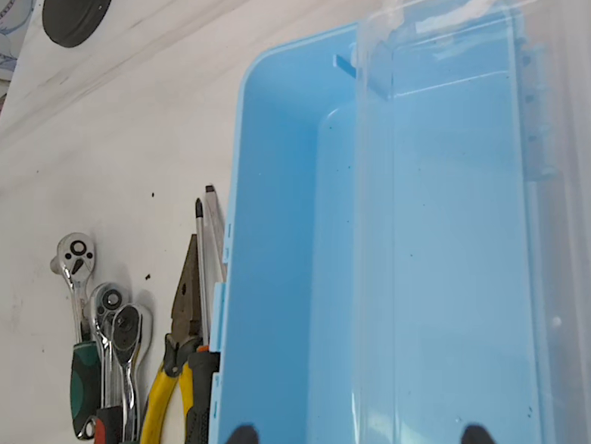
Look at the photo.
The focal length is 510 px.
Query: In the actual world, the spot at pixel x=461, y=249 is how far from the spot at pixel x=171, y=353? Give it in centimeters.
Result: 21.5
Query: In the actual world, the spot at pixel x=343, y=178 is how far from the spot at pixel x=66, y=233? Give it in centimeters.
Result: 30.7
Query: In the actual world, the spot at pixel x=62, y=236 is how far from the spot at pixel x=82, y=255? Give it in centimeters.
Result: 5.3
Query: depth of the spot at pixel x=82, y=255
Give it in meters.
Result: 0.471
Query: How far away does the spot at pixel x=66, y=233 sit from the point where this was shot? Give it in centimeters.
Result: 50.3
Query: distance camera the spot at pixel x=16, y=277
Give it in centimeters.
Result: 54.5
